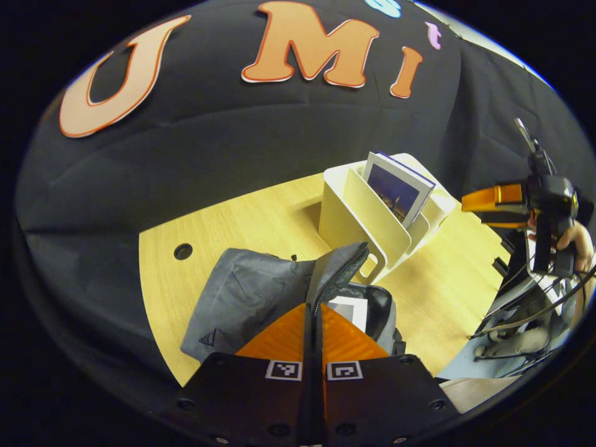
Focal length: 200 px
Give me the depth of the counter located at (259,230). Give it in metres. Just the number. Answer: 0.524
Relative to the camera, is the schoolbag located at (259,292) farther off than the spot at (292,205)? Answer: no
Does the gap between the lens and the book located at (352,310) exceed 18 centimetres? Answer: yes
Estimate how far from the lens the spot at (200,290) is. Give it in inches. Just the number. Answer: 15.1
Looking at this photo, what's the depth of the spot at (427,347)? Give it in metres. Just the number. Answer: 0.291
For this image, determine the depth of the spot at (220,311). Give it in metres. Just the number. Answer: 0.321
